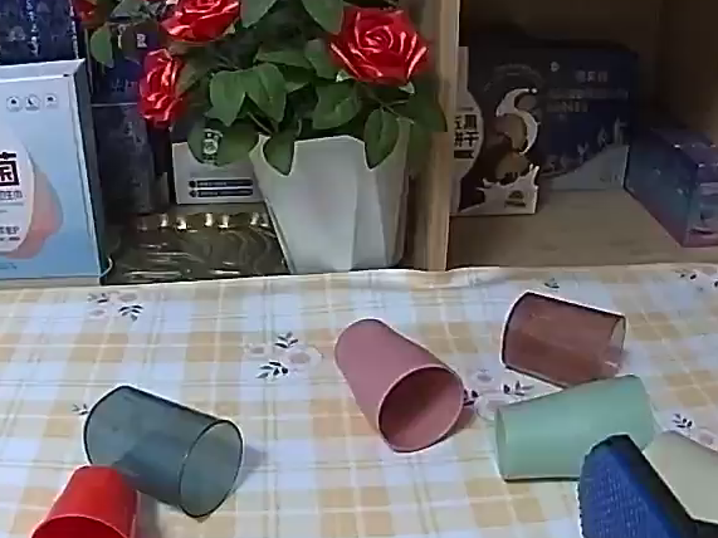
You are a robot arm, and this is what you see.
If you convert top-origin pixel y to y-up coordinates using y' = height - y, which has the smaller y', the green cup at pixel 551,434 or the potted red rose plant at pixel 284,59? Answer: The green cup.
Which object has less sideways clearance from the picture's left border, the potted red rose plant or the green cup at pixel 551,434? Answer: The potted red rose plant.
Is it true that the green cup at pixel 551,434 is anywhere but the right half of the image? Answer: No.
